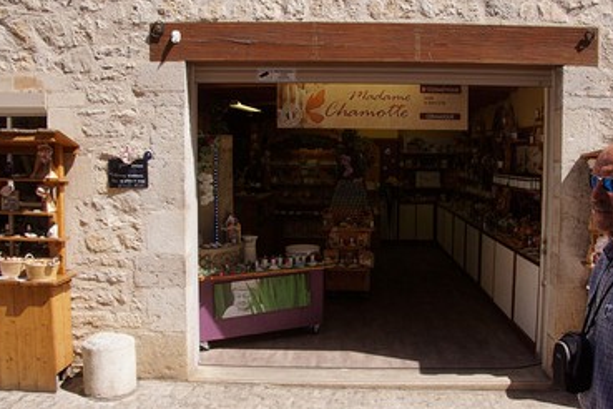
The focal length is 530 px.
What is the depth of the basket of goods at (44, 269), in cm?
434.0
